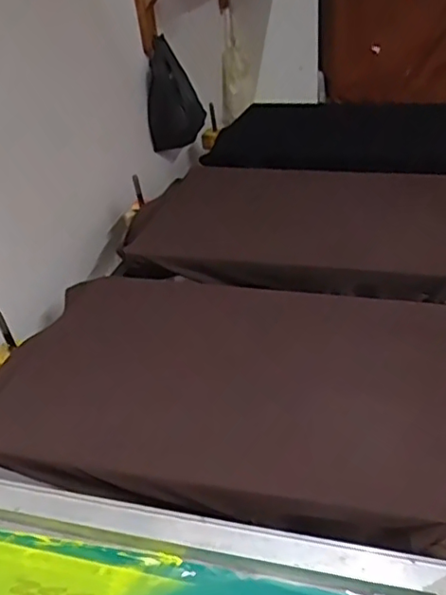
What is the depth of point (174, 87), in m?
1.364
